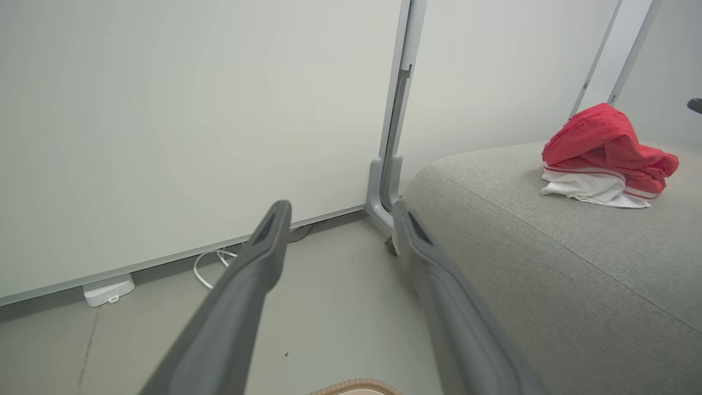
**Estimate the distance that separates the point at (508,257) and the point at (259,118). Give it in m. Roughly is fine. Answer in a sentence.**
In the real scene, the point at (508,257) and the point at (259,118) are separated by 0.53 m, point to point.

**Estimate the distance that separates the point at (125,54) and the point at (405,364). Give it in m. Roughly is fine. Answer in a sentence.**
In the real scene, the point at (125,54) and the point at (405,364) are separated by 0.74 m, point to point.

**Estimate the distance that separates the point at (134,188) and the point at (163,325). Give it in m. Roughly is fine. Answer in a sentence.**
In the real scene, the point at (134,188) and the point at (163,325) are separated by 0.29 m, point to point.

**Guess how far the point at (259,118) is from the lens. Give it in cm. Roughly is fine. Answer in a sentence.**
The depth of the point at (259,118) is 57 cm.

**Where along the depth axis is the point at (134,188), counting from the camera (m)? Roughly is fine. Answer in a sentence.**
In camera coordinates, the point at (134,188) has a depth of 0.51 m.

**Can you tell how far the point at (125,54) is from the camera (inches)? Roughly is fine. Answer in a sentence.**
The estimated depth of the point at (125,54) from the camera is 16 in.

